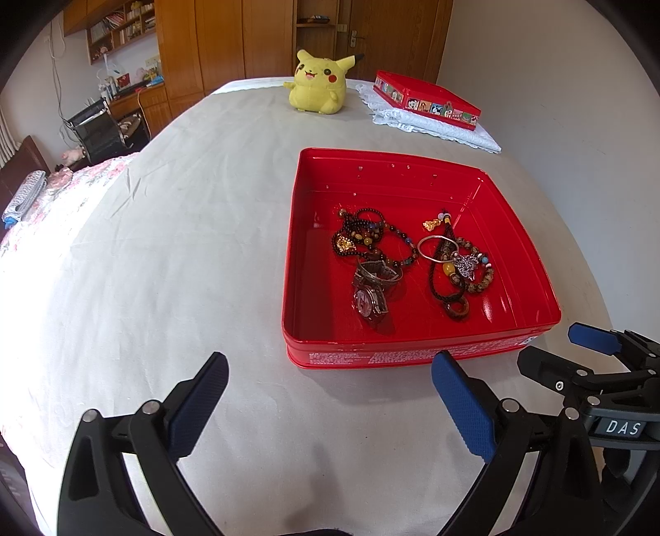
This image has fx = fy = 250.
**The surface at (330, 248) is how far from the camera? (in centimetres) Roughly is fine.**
27 cm

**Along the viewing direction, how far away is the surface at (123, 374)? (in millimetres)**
174 mm

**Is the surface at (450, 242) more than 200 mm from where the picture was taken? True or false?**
true

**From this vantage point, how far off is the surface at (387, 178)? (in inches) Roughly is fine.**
12 in

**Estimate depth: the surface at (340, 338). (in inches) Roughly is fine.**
9 in

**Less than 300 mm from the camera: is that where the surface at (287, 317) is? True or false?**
true

